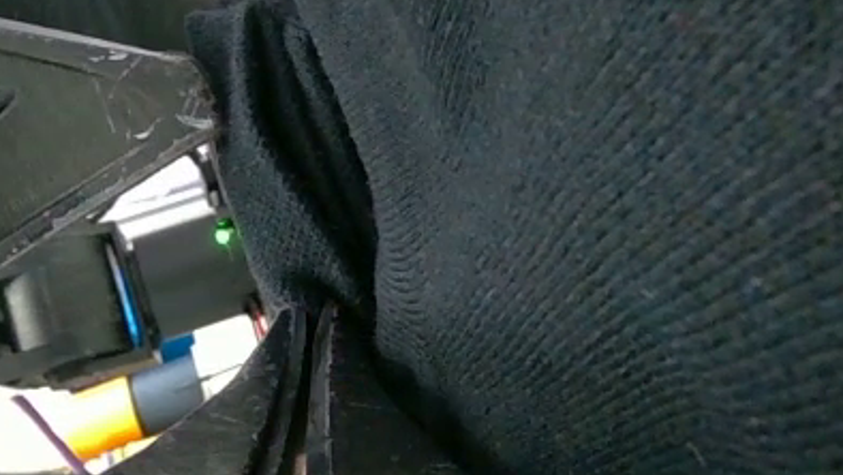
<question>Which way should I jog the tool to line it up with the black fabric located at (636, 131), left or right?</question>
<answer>From what I can see, right.</answer>
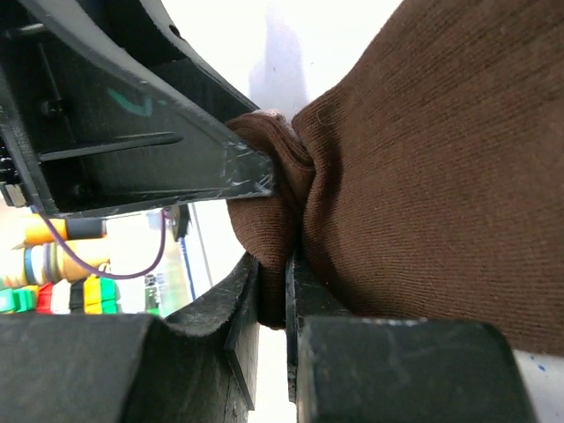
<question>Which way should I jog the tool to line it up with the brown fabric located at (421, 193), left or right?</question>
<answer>From what I can see, right.</answer>
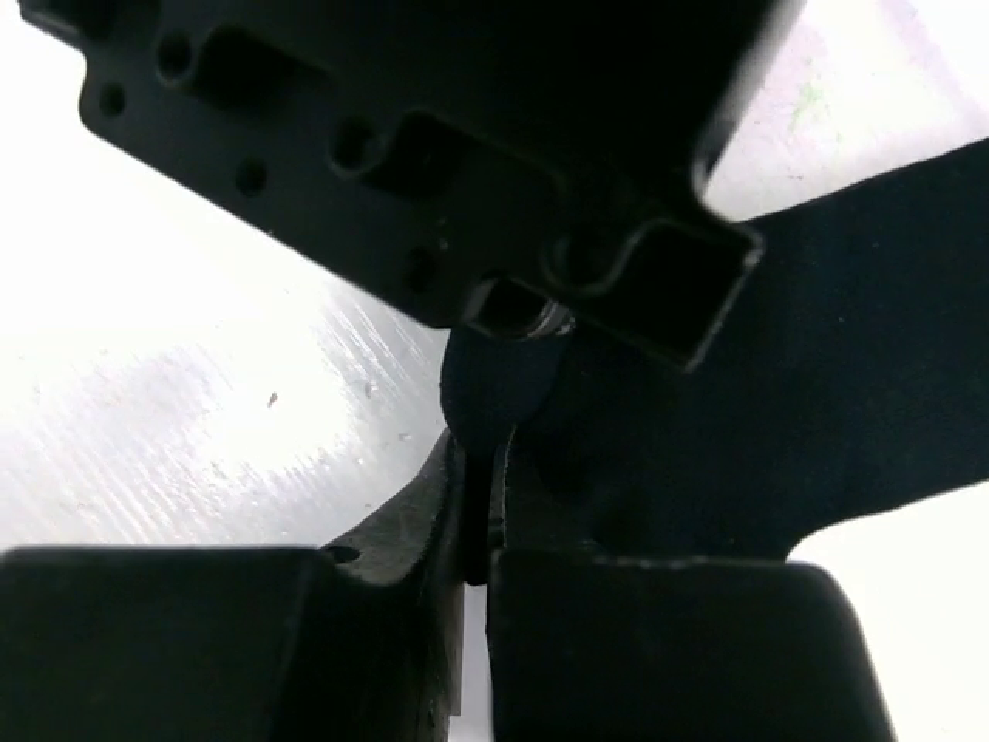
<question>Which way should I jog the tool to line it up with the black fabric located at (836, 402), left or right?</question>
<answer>From what I can see, right.</answer>
